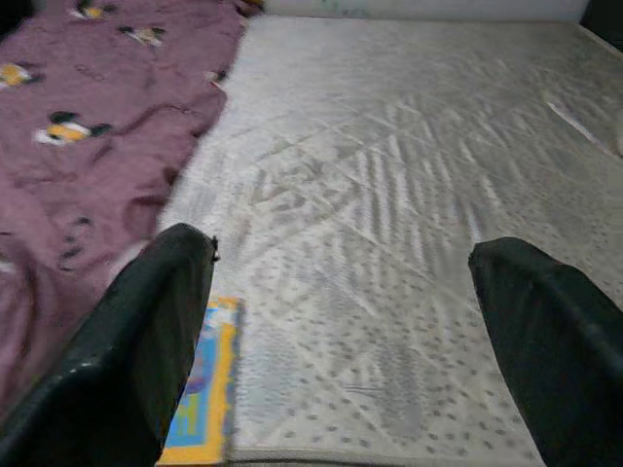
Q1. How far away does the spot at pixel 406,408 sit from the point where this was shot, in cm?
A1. 40.7

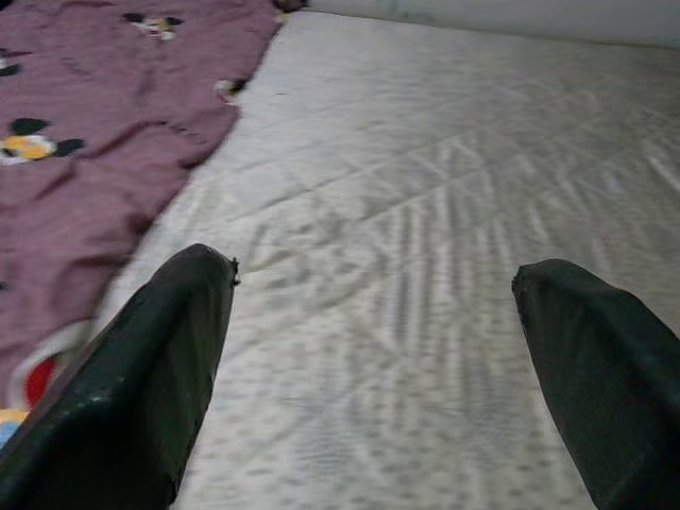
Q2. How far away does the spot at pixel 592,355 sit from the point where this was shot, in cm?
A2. 7.3

